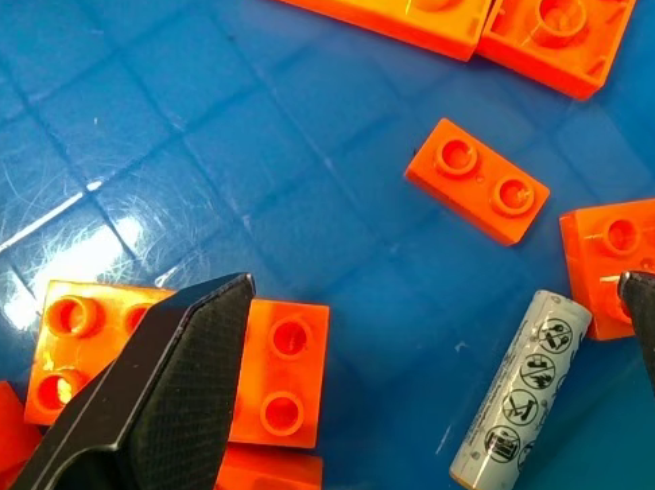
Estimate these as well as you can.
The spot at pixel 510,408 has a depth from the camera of 11.1 centimetres.
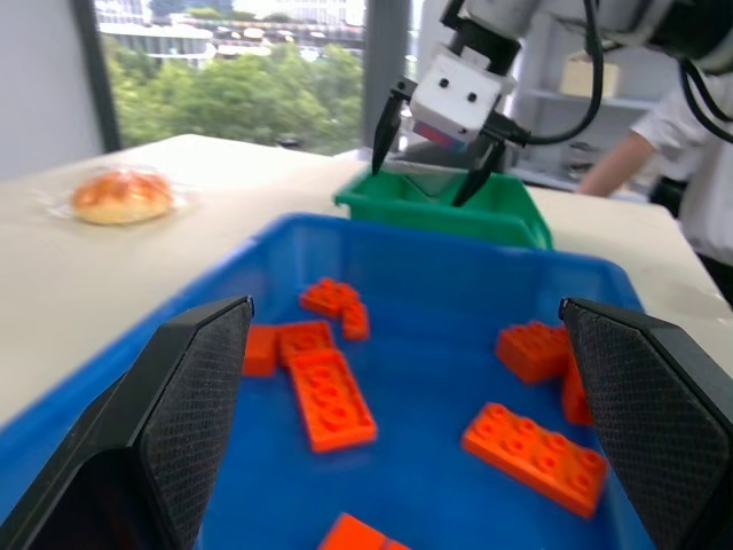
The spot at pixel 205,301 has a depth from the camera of 22.6 centimetres.
